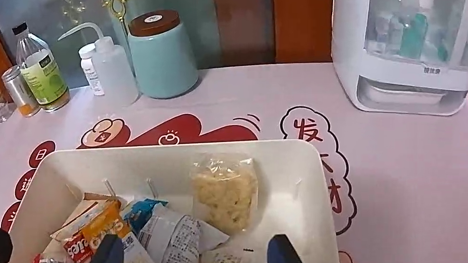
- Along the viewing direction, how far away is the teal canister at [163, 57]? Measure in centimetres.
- 44.2 cm from the camera.
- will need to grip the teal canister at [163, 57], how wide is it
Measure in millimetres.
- Approximately 104 mm.
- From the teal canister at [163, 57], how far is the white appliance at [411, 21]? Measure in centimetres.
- Roughly 38.7 cm.
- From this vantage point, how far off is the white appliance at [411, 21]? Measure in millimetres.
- 285 mm.
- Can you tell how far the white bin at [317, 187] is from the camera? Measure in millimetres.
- The camera is 255 mm from the white bin at [317, 187].
